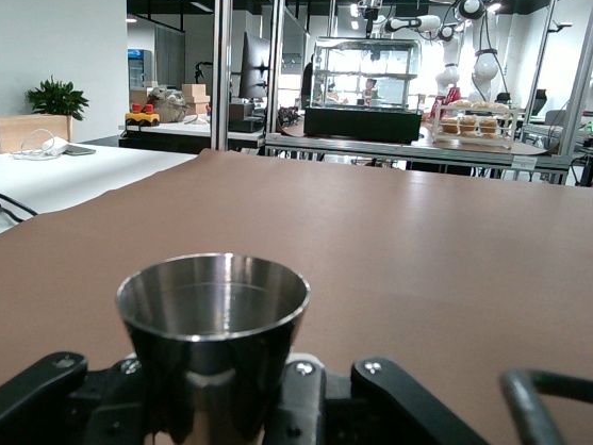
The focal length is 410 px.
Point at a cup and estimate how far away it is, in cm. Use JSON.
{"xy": [213, 319], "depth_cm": 18.5}
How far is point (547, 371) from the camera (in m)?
0.318
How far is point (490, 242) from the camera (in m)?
0.597
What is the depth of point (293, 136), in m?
1.776
